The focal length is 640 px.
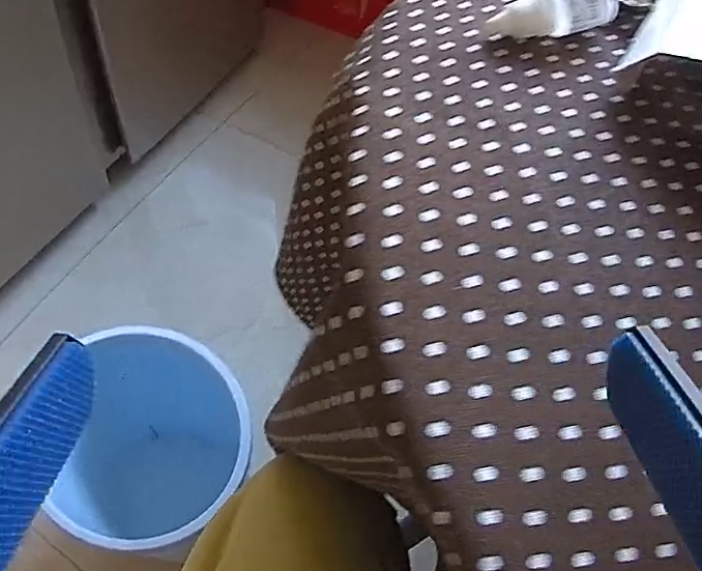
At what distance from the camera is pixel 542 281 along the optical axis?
0.623 feet

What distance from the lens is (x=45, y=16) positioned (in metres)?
0.749

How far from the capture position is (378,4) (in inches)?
49.11

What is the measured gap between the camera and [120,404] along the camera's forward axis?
0.743 meters

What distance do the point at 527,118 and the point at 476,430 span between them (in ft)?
0.403

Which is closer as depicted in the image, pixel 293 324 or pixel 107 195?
pixel 293 324

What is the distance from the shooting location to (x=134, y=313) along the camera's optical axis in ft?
3.174

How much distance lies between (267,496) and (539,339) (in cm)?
24.5

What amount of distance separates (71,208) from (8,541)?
1031 millimetres

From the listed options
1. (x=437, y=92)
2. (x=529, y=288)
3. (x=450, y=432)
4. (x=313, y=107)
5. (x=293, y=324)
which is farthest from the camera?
(x=313, y=107)

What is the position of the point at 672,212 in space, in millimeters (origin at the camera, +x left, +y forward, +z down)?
(-113, 204, -21)

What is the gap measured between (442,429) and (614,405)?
0.205 feet

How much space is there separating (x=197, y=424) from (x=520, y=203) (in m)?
0.653

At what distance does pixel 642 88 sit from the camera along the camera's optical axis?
9.51 inches

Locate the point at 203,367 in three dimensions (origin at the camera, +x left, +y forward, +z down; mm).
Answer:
(153, 659, 89)

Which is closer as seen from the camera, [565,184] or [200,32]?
[565,184]

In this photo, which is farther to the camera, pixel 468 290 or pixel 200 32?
pixel 200 32

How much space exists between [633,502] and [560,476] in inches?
0.87

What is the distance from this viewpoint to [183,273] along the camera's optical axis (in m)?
1.016

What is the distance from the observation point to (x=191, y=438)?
799mm

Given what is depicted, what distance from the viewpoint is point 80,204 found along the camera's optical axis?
40.17 inches

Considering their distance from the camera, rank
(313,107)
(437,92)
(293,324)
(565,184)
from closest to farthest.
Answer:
(565,184)
(437,92)
(293,324)
(313,107)

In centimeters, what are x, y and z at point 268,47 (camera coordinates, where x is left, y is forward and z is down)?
(18.4, 133.8, -52.1)
